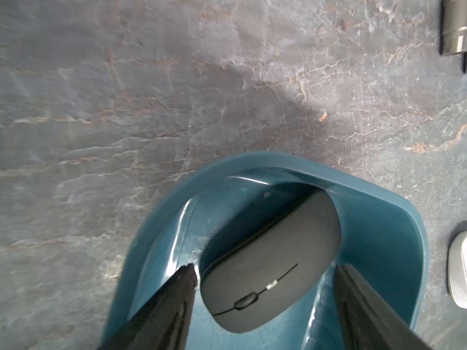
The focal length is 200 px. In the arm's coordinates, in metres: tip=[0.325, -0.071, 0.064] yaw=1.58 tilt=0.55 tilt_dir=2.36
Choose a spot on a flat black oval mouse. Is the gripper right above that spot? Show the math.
Flat black oval mouse: pixel (281, 245)
Spot straight below the gripper: (240, 247)
Error right in the picture ≈ 0.027 m
Error up in the picture ≈ -0.002 m
Picture right, in the arm's axes = (cos(yaw), sin(yaw)) = (cos(1.58), sin(1.58)) = (-0.009, 1.000)
Picture up, in the arm's axes = (-sin(yaw), cos(yaw)) = (-1.000, -0.009)
Move = error right * picture right + error up * picture up = 0.027 * (-0.009, 1.000) + (-0.002) * (-1.000, -0.009) = (0.002, 0.027) m
Goal = tip + move = (0.325, -0.071) + (0.002, 0.027) = (0.327, -0.044) m
Distance to move = sqrt(0.002^2 + 0.027^2) = 0.027 m
Lined up (within 0.02 m)? 0.027 >= 0.02, so no
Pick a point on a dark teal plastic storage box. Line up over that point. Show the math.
Dark teal plastic storage box: pixel (379, 194)
Spot straight below the gripper: (240, 247)
Error right in the picture ≈ 0.058 m
Error up in the picture ≈ 0.035 m
Picture right, in the arm's axes = (cos(yaw), sin(yaw)) = (cos(1.58), sin(1.58)) = (-0.009, 1.000)
Picture up, in the arm's axes = (-sin(yaw), cos(yaw)) = (-1.000, -0.009)
Move = error right * picture right + error up * picture up = 0.058 * (-0.009, 1.000) + 0.035 * (-1.000, -0.009) = (-0.036, 0.058) m
Goal = tip + move = (0.325, -0.071) + (-0.036, 0.058) = (0.289, -0.013) m
Distance to move = sqrt((-0.036)^2 + 0.058^2) = 0.068 m
Lined up before moving (within 0.02 m)? 0.068 >= 0.02, so no
